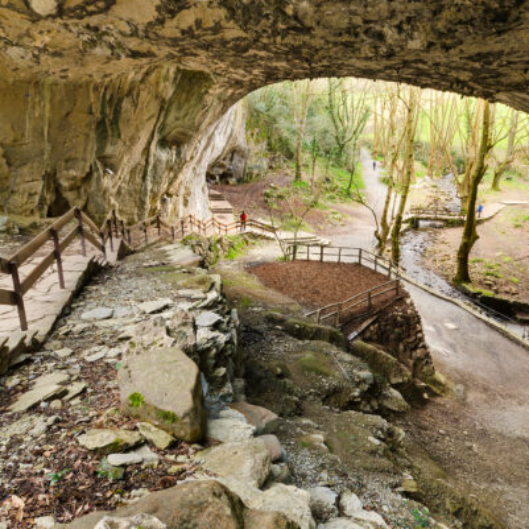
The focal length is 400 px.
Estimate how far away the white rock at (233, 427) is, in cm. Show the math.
Endpoints: (206, 432), (254, 427)
True size ~ 38.2 cm
Size in the image = sqrt((254 - 206)**2 + (432 - 427)**2) = 48 px
Distance from the camera = focal length * true size / size in the image = 400 * 38.2 / 48 = 318.3 cm
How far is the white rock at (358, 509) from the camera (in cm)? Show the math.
Endpoints: (343, 493), (383, 527)
True size ~ 43.1 cm
Size in the image = sqrt((383 - 343)**2 + (527 - 493)**2) = 52 px
Distance from the camera = focal length * true size / size in the image = 400 * 43.1 / 52 = 331.5 cm
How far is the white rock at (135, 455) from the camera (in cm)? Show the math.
Endpoints: (105, 459), (159, 456)
True size ~ 34.5 cm
Size in the image = sqrt((159 - 105)**2 + (459 - 456)**2) = 54 px
Distance from the camera = focal length * true size / size in the image = 400 * 34.5 / 54 = 255.6 cm
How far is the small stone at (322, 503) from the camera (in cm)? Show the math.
Endpoints: (322, 486), (323, 520)
True size ~ 26.7 cm
Size in the image = sqrt((323 - 322)**2 + (520 - 486)**2) = 34 px
Distance from the camera = focal length * true size / size in the image = 400 * 26.7 / 34 = 314.1 cm
